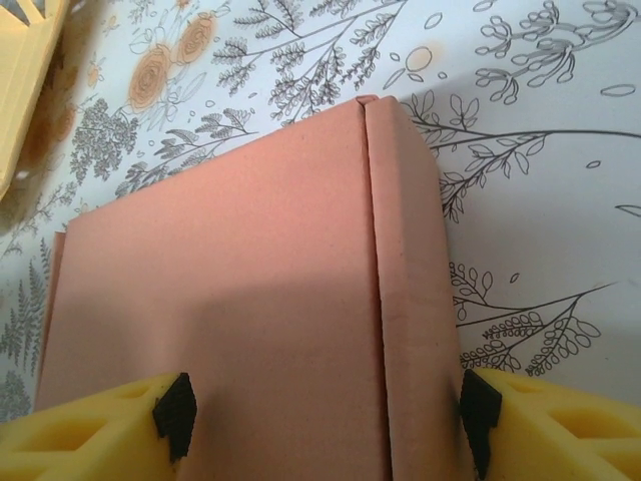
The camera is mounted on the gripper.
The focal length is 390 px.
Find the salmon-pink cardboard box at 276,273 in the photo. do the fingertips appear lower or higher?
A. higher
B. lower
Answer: B
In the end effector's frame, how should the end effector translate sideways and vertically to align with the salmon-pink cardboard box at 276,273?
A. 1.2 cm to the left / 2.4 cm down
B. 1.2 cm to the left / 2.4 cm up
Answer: B
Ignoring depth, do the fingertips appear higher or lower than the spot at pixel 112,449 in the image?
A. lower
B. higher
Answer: B
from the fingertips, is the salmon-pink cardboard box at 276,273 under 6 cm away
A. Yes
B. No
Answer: A
